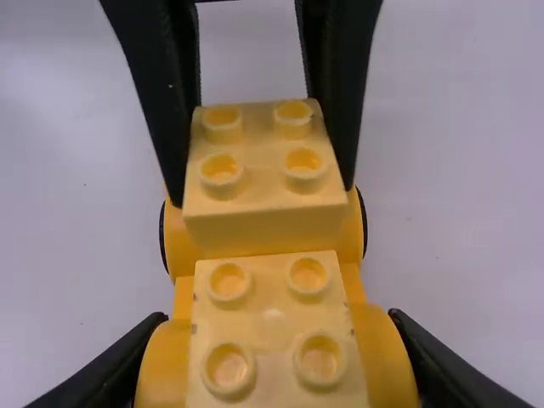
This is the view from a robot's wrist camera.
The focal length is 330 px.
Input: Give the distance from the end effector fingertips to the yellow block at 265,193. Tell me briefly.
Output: Looks like 4.6 cm.
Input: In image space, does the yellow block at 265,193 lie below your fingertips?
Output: No.
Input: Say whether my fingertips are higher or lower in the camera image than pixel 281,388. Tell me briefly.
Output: The fingertips are higher in the camera image.
